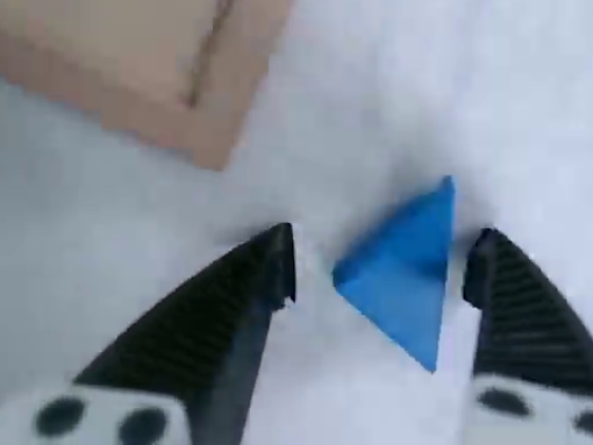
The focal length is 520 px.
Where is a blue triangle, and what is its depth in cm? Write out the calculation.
Position in the image: (405, 277)
Edges: (338, 261), (448, 275)
Apparent size = √((448 - 338)² + (275 - 261)²) = 111 px
Actual size ≈ 2.4 cm
Distance = focal length · actual size / apparent size = 520 · 2.4 / 111 = 11.2 cm
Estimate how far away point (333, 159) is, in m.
0.111
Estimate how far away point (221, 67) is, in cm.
10.1
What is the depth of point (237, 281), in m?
0.102
